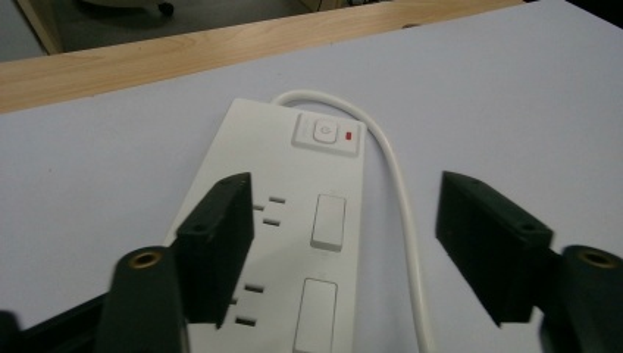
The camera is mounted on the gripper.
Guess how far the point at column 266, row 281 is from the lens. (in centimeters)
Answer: 13.0 centimeters
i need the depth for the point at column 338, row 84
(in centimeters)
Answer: 26.2 centimeters
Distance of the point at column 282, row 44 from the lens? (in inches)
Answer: 12.9 inches
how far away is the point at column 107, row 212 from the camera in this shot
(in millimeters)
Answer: 168 millimeters
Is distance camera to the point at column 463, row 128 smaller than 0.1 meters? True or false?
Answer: false
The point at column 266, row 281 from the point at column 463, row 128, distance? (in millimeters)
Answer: 197 millimeters
